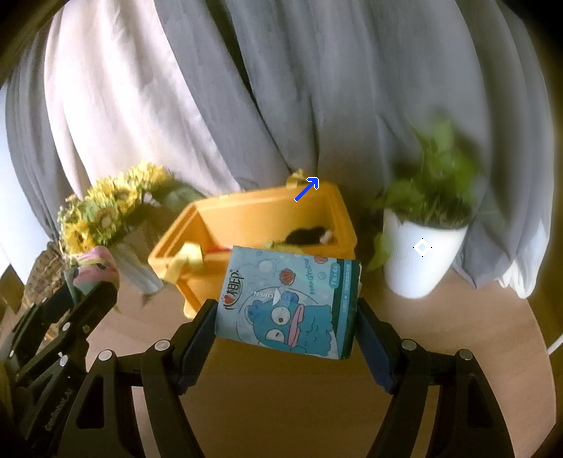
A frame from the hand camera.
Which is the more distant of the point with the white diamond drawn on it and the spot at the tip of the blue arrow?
spot at the tip of the blue arrow
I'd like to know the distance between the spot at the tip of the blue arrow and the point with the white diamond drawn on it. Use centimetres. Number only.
22.8
